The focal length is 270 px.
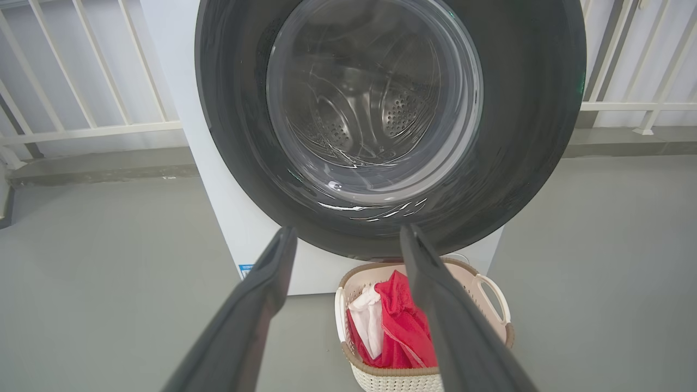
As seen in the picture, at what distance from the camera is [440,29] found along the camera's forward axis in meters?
0.39

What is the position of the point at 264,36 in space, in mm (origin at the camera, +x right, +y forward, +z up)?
(-121, 373, 250)

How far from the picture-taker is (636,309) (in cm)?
61.2

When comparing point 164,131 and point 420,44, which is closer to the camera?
point 420,44

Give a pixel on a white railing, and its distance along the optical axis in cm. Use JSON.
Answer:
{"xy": [82, 131], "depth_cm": 129.3}

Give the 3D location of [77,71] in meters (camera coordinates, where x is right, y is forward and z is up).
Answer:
(-1.253, 1.145, 0.650)

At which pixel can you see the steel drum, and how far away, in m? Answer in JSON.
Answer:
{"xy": [392, 109], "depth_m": 0.477}

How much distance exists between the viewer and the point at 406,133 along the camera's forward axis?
0.50 meters

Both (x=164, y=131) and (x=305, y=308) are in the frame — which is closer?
(x=305, y=308)

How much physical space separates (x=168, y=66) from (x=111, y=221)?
3.433 ft

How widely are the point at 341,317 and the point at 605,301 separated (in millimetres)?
670

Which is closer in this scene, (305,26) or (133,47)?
(305,26)

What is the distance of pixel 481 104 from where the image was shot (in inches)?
16.72

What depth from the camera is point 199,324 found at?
643 mm

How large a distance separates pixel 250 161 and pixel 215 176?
93 millimetres

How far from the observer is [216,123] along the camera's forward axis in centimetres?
40.8

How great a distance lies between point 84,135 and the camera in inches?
51.39

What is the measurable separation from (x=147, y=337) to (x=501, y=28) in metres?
0.93

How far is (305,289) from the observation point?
0.67 m
